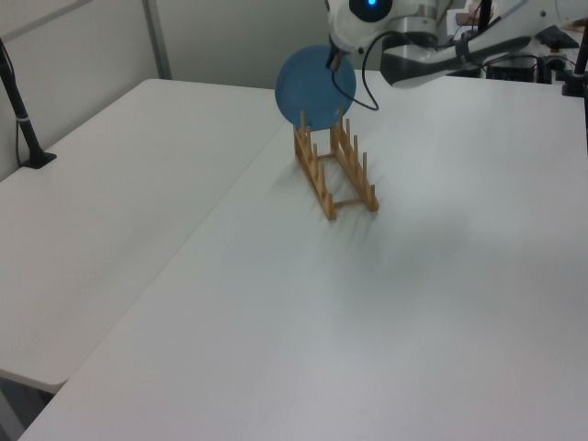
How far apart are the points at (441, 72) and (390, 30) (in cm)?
11.9
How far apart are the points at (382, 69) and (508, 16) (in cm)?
23.4
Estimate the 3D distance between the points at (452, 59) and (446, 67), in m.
0.018
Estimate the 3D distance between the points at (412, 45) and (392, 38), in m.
0.040
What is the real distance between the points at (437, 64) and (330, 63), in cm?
30.2
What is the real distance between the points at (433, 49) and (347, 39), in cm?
15.9
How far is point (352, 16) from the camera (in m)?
0.953
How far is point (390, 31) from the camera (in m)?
0.999
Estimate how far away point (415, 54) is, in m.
0.982
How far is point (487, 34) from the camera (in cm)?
90.7
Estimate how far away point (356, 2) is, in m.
0.943
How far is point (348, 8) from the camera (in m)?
0.954
